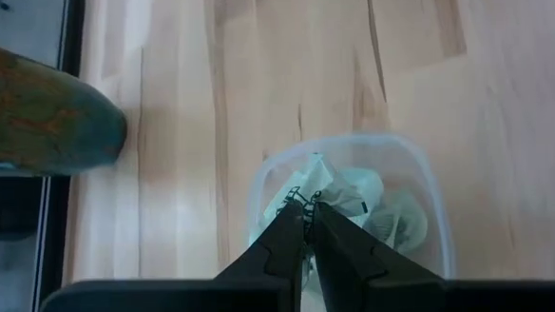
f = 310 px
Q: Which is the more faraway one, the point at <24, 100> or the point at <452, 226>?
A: the point at <24, 100>
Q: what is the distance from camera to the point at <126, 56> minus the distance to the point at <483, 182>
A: ~187 millimeters
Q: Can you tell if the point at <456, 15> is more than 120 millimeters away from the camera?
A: yes
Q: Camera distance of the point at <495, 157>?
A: ~141 millimeters
